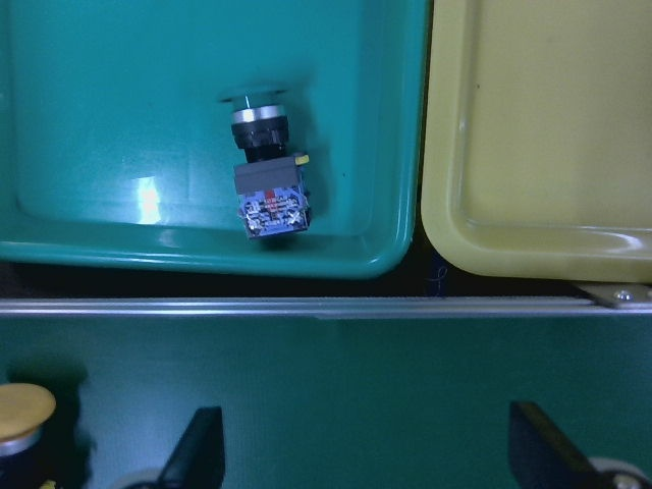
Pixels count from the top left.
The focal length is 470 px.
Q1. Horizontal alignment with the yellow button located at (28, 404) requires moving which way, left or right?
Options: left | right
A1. left

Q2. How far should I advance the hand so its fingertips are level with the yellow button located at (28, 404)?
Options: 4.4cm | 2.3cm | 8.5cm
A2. 4.4cm

